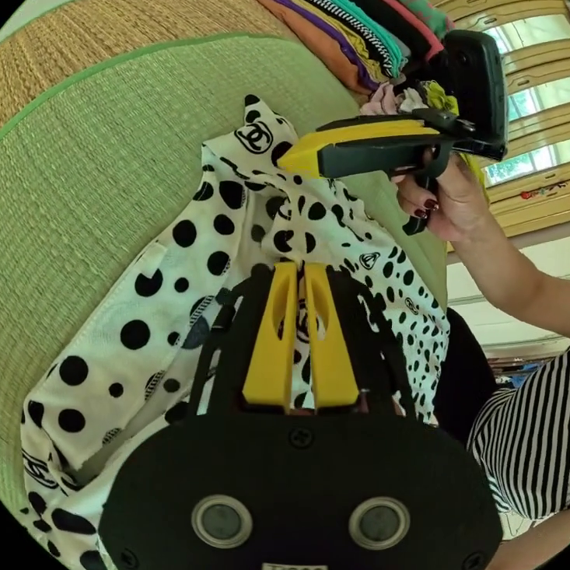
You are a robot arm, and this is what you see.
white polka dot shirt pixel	<159, 297>
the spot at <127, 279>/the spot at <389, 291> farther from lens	the spot at <389, 291>
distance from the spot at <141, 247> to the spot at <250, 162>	11.6 centimetres
